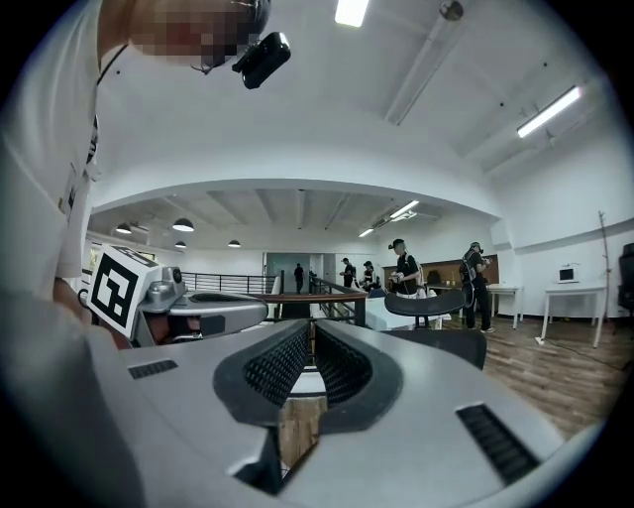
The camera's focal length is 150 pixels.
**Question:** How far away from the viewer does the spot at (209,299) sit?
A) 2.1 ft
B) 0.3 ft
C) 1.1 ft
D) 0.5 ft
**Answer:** D

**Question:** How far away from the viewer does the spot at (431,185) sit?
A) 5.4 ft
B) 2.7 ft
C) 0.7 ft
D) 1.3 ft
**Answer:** A

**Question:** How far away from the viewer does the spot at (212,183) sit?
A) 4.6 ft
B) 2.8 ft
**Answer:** A

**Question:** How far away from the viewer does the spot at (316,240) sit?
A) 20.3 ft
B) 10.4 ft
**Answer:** A

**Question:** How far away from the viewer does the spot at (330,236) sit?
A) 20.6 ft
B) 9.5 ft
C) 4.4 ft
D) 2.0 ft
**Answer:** A

